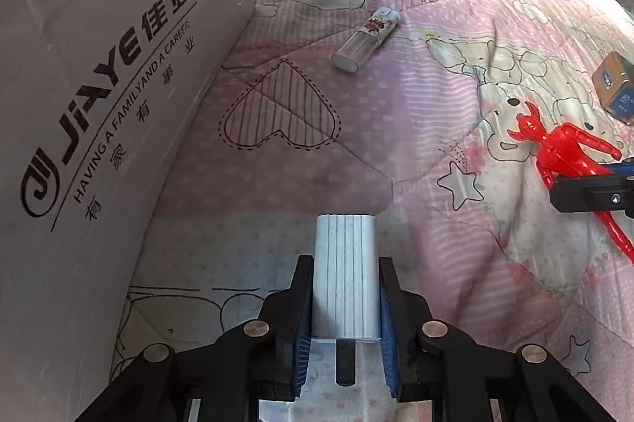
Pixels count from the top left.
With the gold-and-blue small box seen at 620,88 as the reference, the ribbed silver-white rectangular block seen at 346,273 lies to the left in the picture.
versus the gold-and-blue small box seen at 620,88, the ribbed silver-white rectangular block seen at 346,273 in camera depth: closer
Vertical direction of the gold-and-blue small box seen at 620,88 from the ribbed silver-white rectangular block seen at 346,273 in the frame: up
